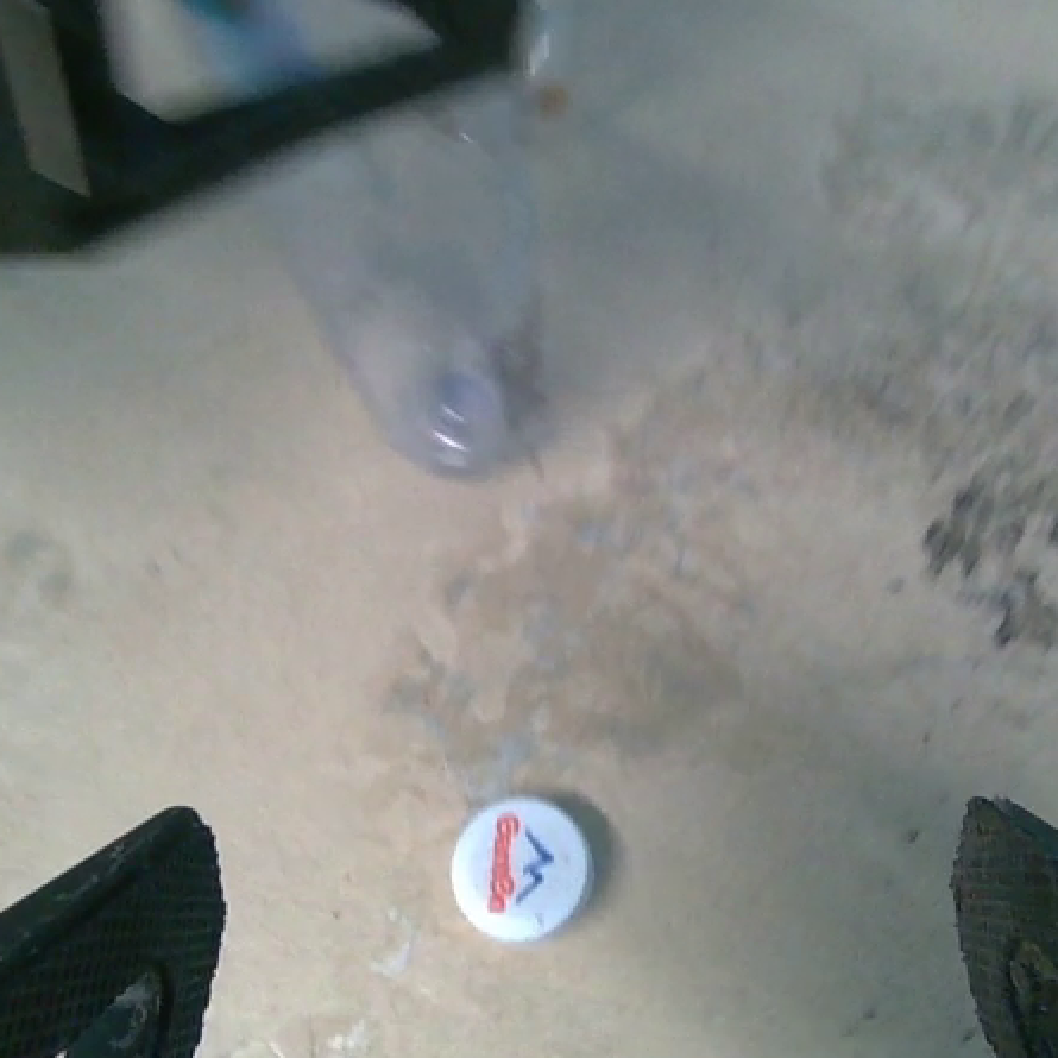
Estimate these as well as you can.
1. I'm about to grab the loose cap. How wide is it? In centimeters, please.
3.3 cm
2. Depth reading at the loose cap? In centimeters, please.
21.1 cm
